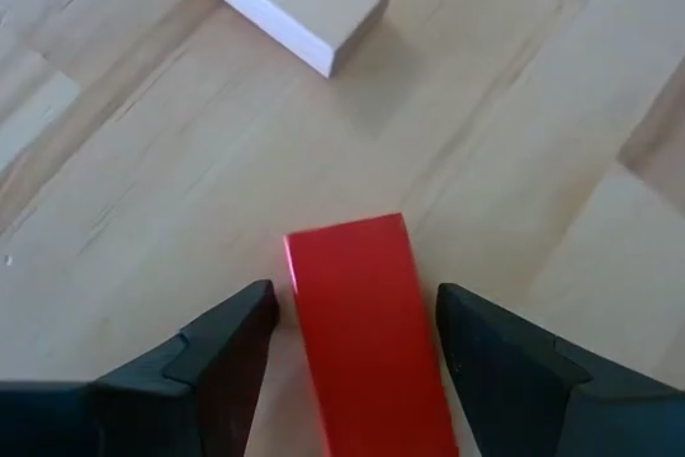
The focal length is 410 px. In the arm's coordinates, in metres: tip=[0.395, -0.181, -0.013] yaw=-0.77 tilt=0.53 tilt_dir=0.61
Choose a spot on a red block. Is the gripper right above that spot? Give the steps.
Red block: at (358, 291)
Spot straight below the gripper: (360, 303)
Gap right in the picture ~ -0.003 m
Gap up in the picture ~ 0.004 m
Picture right, in the arm's axes = (cos(yaw), sin(yaw)) = (cos(-0.77), sin(-0.77)) = (0.718, -0.696)
Picture up, in the arm's axes = (-sin(yaw), cos(yaw)) = (0.696, 0.718)
Move = gap right * picture right + gap up * picture up = -0.003 * (0.718, -0.696) + 0.004 * (0.696, 0.718) = (0.001, 0.005) m
Target = tip + move = (0.395, -0.181) + (0.001, 0.005) = (0.396, -0.176) m
Distance to move = sqrt(0.001**2 + 0.005**2) = 0.005 m
Lined up (within 0.02 m)? 0.005 < 0.02, so yes
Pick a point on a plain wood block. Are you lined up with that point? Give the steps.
Plain wood block: at (321, 27)
Spot straight below the gripper: (360, 303)
Gap right in the picture ~ -0.011 m
Gap up in the picture ~ 0.070 m
Picture right, in the arm's axes = (cos(yaw), sin(yaw)) = (cos(-0.77), sin(-0.77)) = (0.718, -0.696)
Picture up, in the arm's axes = (-sin(yaw), cos(yaw)) = (0.696, 0.718)
Move = gap right * picture right + gap up * picture up = -0.011 * (0.718, -0.696) + 0.070 * (0.696, 0.718) = (0.041, 0.058) m
Target = tip + move = (0.395, -0.181) + (0.041, 0.058) = (0.436, -0.123) m
Distance to move = sqrt(0.041**2 + 0.058**2) = 0.071 m
Lined up (within 0.02 m)? 0.071 >= 0.02, so no
